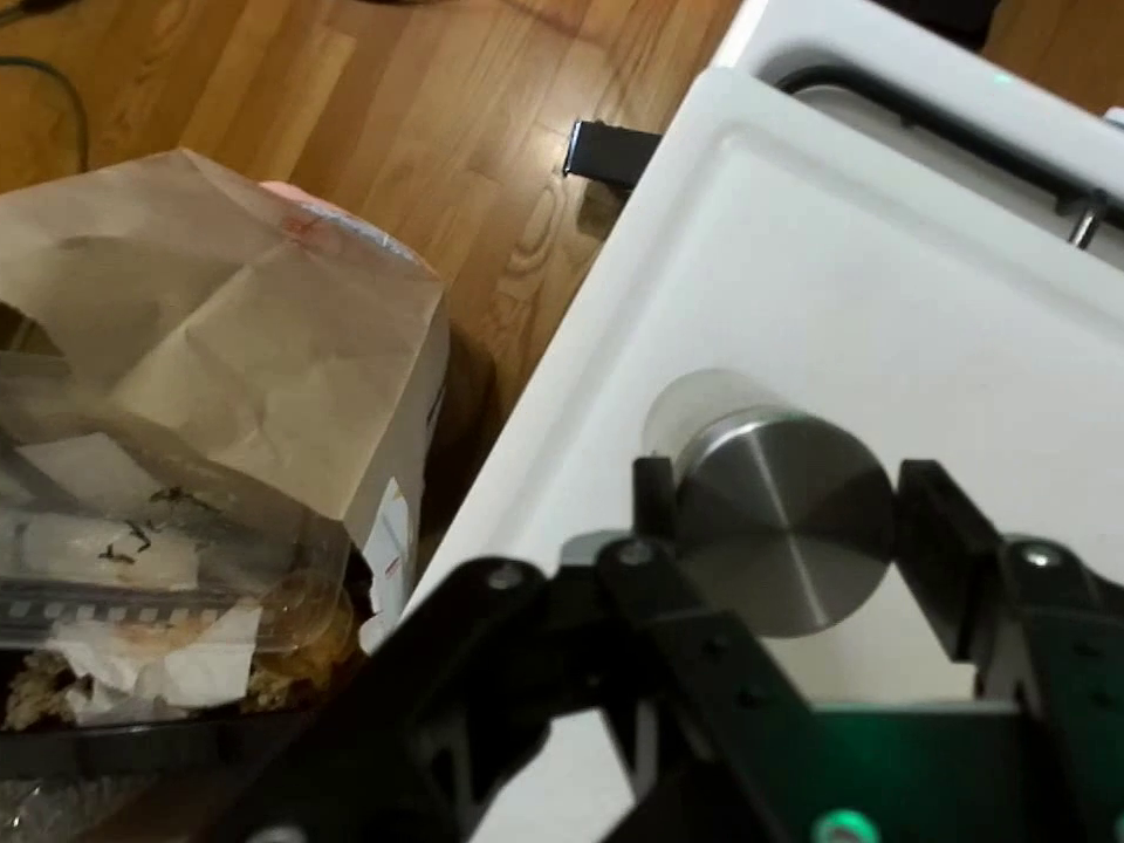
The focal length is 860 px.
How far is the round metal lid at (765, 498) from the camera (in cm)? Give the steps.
True span ≈ 4.6 cm
Endpoints: (703, 430), (862, 605)
Span in pixels = √((862 − 703)² + (605 − 430)²) = 236 px
Depth = focal length × true span / span in pixels = 860 × 4.6 / 236 = 16.8 cm
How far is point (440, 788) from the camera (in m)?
0.092
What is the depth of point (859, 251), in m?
0.262
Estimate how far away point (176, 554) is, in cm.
46.5
